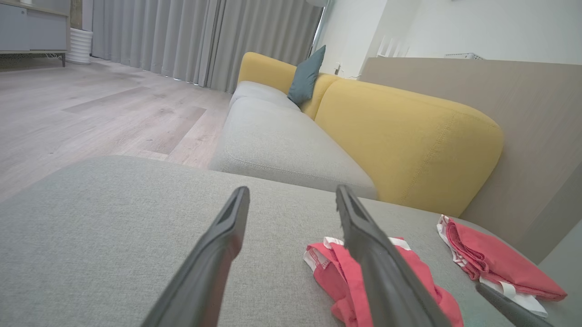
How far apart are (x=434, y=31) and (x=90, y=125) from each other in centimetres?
228.5

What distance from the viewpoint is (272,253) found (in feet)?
0.954

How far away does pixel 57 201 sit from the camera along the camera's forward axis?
0.274 m

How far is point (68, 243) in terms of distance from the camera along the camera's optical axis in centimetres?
22.6

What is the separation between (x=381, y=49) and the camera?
68.72 inches

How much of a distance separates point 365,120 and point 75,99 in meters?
1.942

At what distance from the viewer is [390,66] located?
4.859ft

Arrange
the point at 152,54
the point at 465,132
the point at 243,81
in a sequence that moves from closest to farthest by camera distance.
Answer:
the point at 465,132
the point at 243,81
the point at 152,54

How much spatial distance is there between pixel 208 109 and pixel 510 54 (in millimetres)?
2318

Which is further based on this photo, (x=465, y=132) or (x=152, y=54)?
(x=152, y=54)

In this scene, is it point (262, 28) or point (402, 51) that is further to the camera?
point (262, 28)

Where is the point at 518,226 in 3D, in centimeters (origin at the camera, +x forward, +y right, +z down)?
(65.8, 70.5, 16.4)

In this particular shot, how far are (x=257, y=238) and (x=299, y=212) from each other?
4.38 inches

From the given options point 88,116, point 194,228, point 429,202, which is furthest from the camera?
point 88,116

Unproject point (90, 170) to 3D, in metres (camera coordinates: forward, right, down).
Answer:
(0.355, -0.330, -0.006)

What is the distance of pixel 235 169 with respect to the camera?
635mm

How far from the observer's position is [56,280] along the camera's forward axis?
0.624 feet

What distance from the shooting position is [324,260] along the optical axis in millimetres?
263

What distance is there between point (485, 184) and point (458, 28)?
3.723 ft

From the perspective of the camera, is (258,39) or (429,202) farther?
(258,39)

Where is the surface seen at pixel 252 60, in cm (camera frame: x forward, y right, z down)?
(266.8, -46.9, -137.4)

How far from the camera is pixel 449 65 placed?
1.027 meters

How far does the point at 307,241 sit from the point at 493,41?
1503 millimetres
